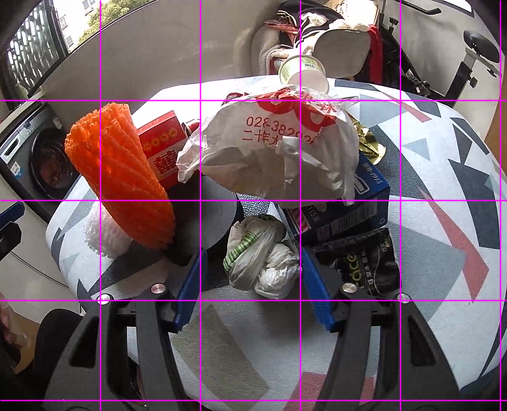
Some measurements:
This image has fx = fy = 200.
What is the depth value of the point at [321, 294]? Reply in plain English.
The distance from the camera to the point at [321, 294] is 0.075 m.
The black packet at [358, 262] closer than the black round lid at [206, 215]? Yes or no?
yes
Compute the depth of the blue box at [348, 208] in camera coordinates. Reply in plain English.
From the lens, the blue box at [348, 208] is about 0.117 m away.
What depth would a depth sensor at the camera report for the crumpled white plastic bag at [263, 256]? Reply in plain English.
The crumpled white plastic bag at [263, 256] sits 0.112 m from the camera.
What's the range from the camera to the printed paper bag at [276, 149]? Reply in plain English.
The distance between the lens and the printed paper bag at [276, 149] is 0.111 m.
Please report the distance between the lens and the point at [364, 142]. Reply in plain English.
The point at [364, 142] is at a depth of 0.184 m.
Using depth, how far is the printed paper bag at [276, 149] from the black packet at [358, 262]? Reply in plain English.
The distance from the printed paper bag at [276, 149] to the black packet at [358, 262] is 0.090 m.
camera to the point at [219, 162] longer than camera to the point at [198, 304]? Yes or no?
no
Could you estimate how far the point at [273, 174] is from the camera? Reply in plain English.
The point at [273, 174] lies at roughly 0.118 m from the camera.
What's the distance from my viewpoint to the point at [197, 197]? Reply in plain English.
From the lens, the point at [197, 197] is about 0.180 m away.
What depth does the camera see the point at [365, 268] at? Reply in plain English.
The distance from the camera to the point at [365, 268] comes out to 0.108 m.
